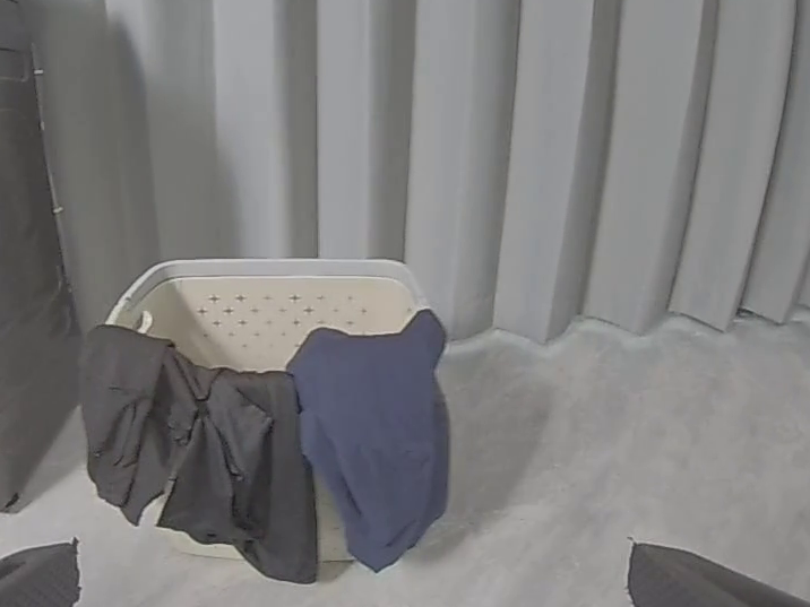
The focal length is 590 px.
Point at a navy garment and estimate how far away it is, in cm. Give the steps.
Location: (373, 410)
Endpoints: (306, 456), (448, 432)
Size in pixels = √((448 - 306)² + (456 - 432)²) = 144 px
Real size ≈ 15.0 cm
Distance = focal length × real size / size in pixels = 590 × 15.0 / 144 = 61.5 cm
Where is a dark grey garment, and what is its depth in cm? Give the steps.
Location: (162, 416)
Endpoints: (83, 421), (311, 484)
Size in pixels = √((311 - 83)² + (484 - 421)²) = 237 px
Real size ≈ 25.8 cm
Distance = focal length × real size / size in pixels = 590 × 25.8 / 237 = 64.2 cm
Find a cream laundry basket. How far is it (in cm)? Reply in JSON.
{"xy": [244, 313], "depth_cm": 87.0}
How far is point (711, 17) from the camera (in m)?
1.03
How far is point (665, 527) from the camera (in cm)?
77.2
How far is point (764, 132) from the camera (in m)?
1.09
